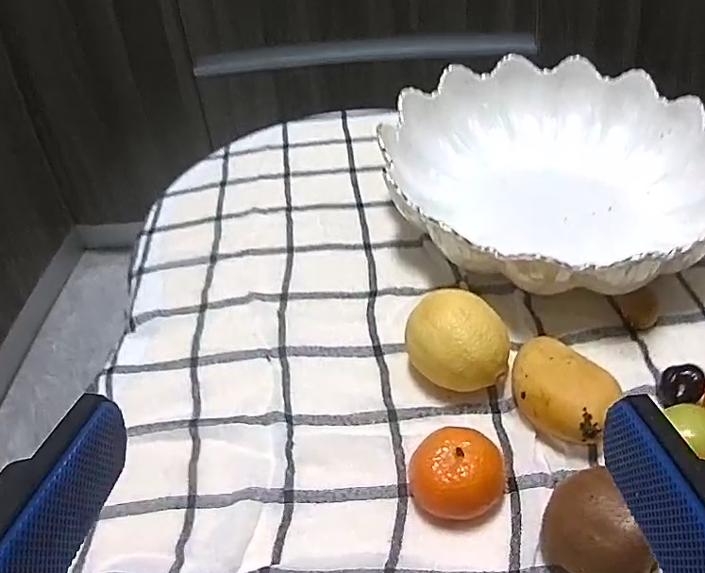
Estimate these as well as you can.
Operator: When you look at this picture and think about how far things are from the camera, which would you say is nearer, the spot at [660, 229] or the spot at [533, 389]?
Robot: spot at [533, 389]
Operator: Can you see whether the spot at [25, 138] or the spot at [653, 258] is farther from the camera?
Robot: spot at [25, 138]
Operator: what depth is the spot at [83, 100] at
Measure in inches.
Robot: 38.8
